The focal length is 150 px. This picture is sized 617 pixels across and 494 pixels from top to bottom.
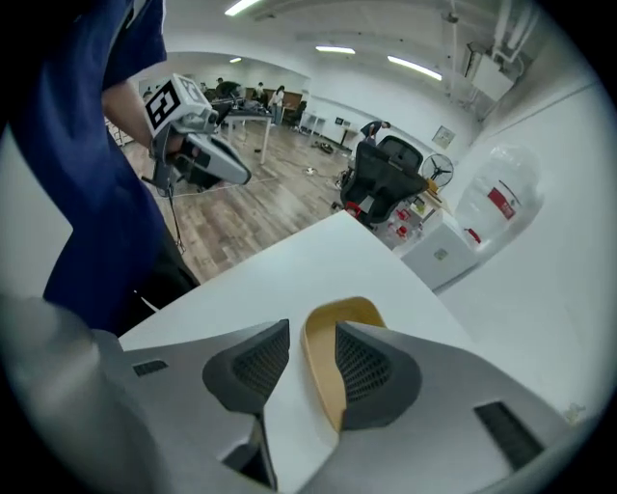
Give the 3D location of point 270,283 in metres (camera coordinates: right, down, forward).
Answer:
(-0.062, 0.052, 0.218)

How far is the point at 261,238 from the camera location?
1238 millimetres

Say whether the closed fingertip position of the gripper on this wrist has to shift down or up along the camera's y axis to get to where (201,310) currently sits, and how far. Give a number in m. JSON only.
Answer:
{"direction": "down", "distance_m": 0.029}

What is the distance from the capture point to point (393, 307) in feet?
0.852

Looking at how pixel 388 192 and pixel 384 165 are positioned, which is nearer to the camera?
pixel 384 165

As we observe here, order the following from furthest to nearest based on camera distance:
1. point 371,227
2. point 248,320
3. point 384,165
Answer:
point 371,227 > point 384,165 > point 248,320

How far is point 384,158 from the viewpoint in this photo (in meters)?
0.762

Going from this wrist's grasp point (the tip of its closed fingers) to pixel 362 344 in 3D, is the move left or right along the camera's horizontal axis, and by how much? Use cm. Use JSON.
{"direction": "right", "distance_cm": 3.7}

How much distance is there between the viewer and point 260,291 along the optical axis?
20.5cm

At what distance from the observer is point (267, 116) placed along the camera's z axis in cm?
152.0

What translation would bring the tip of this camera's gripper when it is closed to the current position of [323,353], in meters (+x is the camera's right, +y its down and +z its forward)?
(0.025, 0.092, 0.071)

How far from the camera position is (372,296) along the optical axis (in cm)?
26.0

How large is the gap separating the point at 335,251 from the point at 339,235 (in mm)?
53

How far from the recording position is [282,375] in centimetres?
14.8

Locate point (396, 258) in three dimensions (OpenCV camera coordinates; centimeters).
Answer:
(22.9, 2.3, 35.6)

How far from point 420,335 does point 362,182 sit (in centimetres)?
113.7

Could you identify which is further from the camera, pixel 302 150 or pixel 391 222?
pixel 302 150

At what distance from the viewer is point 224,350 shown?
0.191 ft

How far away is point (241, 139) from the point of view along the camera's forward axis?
2.646m

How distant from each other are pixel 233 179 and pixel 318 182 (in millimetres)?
2329

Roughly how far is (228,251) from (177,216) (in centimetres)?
67.6

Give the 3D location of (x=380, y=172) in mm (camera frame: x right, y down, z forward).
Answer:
(477, -530, 878)

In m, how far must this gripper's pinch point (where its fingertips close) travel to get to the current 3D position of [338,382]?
0.146

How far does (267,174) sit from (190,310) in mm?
2208

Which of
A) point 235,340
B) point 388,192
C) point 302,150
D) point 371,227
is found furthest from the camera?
point 302,150

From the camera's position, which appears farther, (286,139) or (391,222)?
(286,139)

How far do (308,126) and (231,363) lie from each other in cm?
633.4
